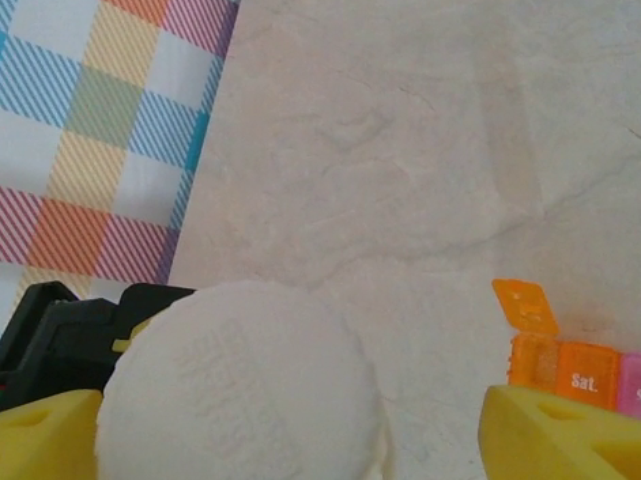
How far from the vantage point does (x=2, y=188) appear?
0.61 m

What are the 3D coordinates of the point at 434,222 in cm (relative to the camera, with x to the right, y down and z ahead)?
(8.4, -1.3, 40.5)

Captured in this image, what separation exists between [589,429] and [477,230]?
31.0cm

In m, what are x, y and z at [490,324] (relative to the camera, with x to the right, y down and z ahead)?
(0.109, 0.054, 0.356)

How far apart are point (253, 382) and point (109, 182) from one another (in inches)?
26.96

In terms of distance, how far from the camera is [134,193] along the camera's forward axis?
2.363 feet

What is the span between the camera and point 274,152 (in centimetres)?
58.0

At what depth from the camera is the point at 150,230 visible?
74.4 cm

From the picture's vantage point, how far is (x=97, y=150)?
0.68 metres

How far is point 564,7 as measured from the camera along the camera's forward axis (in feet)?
1.19

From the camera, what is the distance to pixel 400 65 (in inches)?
18.29

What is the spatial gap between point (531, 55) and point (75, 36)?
54.4 cm

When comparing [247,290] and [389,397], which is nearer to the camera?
[247,290]

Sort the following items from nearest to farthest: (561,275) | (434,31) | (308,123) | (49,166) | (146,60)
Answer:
(561,275) < (434,31) < (308,123) < (49,166) < (146,60)

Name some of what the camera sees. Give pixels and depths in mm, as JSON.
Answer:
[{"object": "ribbed white cap", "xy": [241, 409], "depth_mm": 74}]

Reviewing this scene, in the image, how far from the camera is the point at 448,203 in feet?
1.31

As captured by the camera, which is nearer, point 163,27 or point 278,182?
point 278,182

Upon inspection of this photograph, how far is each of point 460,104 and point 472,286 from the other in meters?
0.14
